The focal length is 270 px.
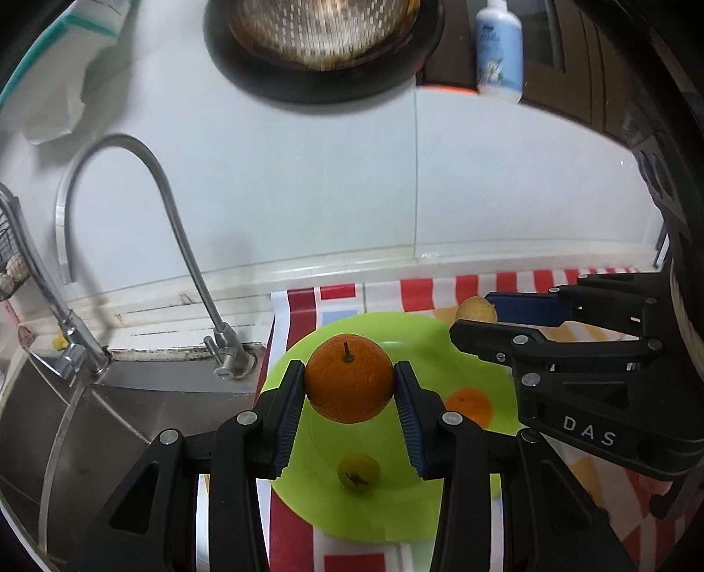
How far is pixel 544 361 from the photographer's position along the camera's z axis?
3.07 inches

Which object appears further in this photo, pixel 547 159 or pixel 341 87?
pixel 547 159

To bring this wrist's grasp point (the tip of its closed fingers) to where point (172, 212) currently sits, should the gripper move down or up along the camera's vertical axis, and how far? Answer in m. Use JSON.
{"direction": "up", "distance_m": 0.102}

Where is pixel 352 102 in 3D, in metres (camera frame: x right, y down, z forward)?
(0.003, -0.190, 0.211)

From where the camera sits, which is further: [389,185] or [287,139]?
[389,185]

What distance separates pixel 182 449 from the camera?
5.9 cm

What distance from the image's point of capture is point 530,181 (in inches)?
10.48

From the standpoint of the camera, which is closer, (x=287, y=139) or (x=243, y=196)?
(x=287, y=139)

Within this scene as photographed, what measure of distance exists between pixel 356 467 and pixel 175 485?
0.448 ft

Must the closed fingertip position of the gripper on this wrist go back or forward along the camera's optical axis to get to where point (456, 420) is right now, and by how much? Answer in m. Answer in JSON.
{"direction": "back", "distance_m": 0.059}

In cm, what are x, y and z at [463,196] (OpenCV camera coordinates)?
(13.3, -12.0, 28.0)

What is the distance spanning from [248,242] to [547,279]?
41.7 cm

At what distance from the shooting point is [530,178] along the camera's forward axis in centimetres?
26.3

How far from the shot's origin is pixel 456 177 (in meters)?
0.266

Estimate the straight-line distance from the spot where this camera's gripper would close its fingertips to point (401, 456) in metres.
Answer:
0.107

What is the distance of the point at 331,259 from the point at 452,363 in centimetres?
17.9

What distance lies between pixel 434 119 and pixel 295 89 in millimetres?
142

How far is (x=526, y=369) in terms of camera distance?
88mm

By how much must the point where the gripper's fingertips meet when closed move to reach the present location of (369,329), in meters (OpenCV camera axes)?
(0.021, -0.004, 0.143)

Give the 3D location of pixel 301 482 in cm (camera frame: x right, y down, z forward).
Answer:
(-3.4, 13.0, 15.8)

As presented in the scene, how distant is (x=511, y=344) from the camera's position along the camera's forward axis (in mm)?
98

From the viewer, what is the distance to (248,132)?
0.719 ft

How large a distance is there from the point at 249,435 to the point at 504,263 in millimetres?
362

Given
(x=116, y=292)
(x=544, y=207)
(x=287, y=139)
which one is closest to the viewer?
(x=287, y=139)

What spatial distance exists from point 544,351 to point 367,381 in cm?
6.9

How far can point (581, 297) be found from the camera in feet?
0.322

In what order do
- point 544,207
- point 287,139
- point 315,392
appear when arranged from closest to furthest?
point 315,392
point 287,139
point 544,207
